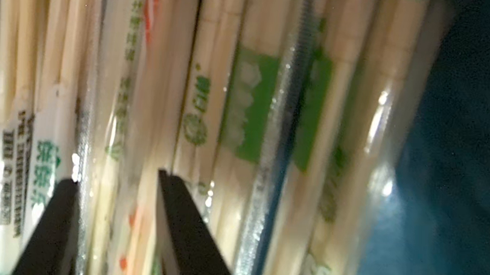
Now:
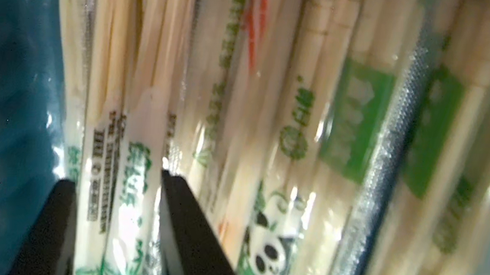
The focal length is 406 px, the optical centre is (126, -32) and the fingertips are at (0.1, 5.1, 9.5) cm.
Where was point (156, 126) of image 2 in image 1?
[64, 123]
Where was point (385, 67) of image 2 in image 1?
[271, 50]
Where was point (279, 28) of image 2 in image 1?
[176, 19]
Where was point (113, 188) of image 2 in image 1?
[25, 189]
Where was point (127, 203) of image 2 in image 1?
[39, 203]
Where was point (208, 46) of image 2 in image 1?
[114, 40]
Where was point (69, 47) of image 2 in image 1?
out of view
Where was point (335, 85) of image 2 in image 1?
[229, 71]
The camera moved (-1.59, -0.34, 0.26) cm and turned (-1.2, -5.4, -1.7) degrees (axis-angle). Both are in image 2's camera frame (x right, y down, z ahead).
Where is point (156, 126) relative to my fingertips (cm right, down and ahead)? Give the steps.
Match in image 1: (64, 123)
Lens distortion: small
Corrected for the turn = (64, 123) rotated by (1.2, 5.4, 1.7) degrees = (99, 110)
Shift in x = 99 - 156 = -57 px
Pixels from centre = 99 - 126 = -27 px
Depth = (focal length * move right - pixels from centre * move ahead) / shift = (406 * (-1.59) - (-27) * 0.26) / (-57) = (-645.54 - (-7.02)) / (-57) = -638.52 / (-57) = 11.2 cm
Right of the camera ~ 0.8 cm
Down from the camera ~ 4.1 cm
Offset = (right, down, depth) - fingertips = (0.8, 4.1, 11.2) - (0.1, 5.1, 9.5) = (0.7, -1.0, 1.7) cm
Is that point where the fingertips would close? no
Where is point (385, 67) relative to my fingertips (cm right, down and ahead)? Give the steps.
Match in image 1: (271, 50)
Lens distortion: small
Corrected for the turn = (271, 50) rotated by (1.2, 5.4, 1.7) degrees = (313, 49)
Shift in x = 313 - 385 = -72 px
Pixels from centre = 313 - 126 = 187 px
Depth = (focal length * move right - pixels from centre * move ahead) / shift = (406 * (-1.59) - 187 * 0.26) / (-72) = (-645.54 - 48.62) / (-72) = -694.16 / (-72) = 9.6 cm
Right of the camera ~ 6.2 cm
Down from the camera ~ 2.2 cm
Offset = (right, down, depth) - fingertips = (6.2, 2.2, 9.6) - (0.1, 5.1, 9.5) = (6.1, -2.9, 0.1) cm
Is that point where the fingertips would close? no
